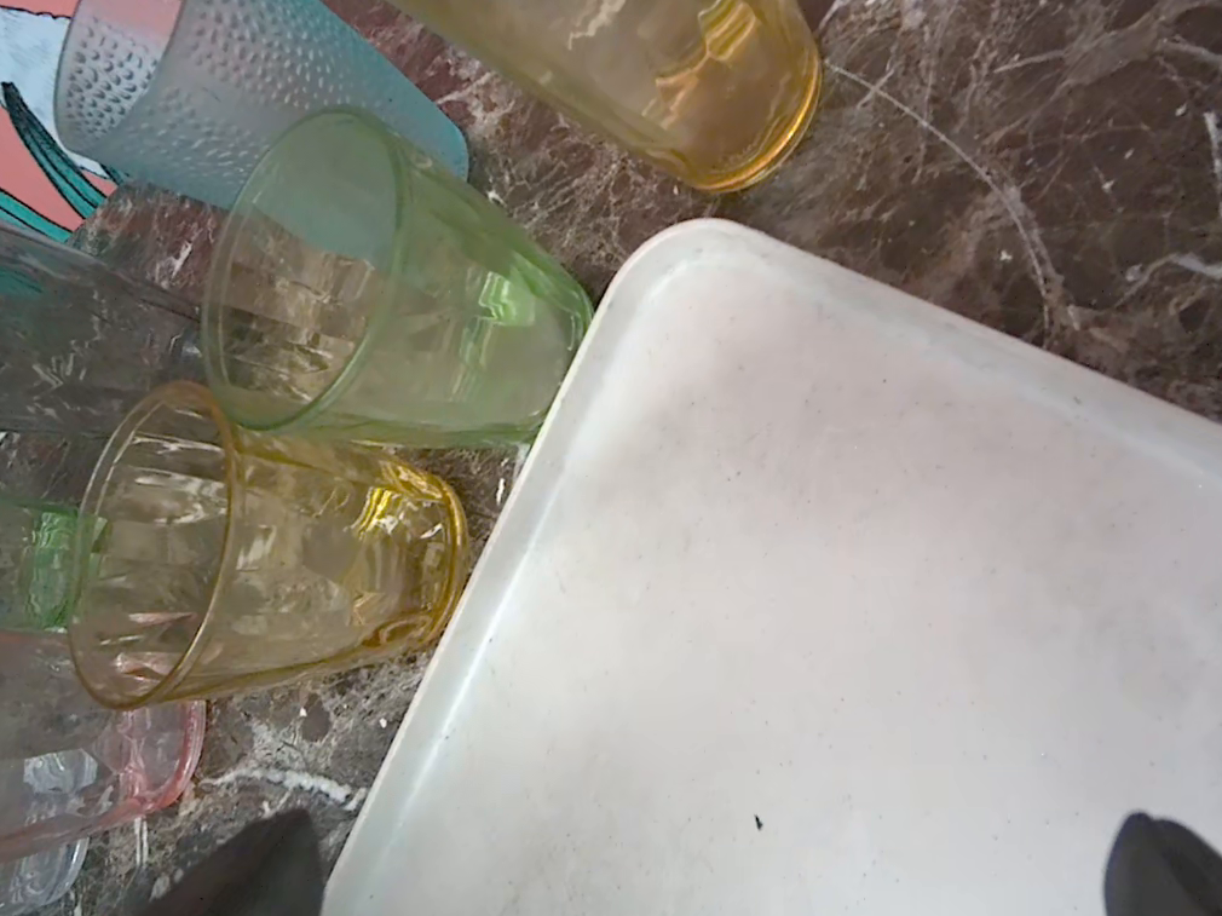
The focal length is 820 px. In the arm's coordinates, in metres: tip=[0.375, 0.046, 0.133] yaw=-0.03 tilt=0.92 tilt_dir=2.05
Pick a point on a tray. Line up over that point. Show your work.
Tray: pixel (898, 606)
Spot straight below the gripper: (968, 764)
Offset right in the picture ~ -0.014 m
Offset up in the picture ~ 0.034 m
Picture right, in the arm's axes = (cos(yaw), sin(yaw)) = (cos(-0.03), sin(-0.03)) = (1.000, -0.030)
Picture up, in the arm's axes = (-sin(yaw), cos(yaw)) = (0.030, 1.000)
Move = offset right * picture right + offset up * picture up = -0.014 * (1.000, -0.030) + 0.034 * (0.030, 1.000) = (-0.013, 0.034) m
New position = tip + move = (0.375, 0.046) + (-0.013, 0.034) = (0.362, 0.080) m
Distance to move = sqrt((-0.013)**2 + 0.034**2) = 0.036 m
Lined up before moving (within 0.02 m)? 0.036 >= 0.02, so no
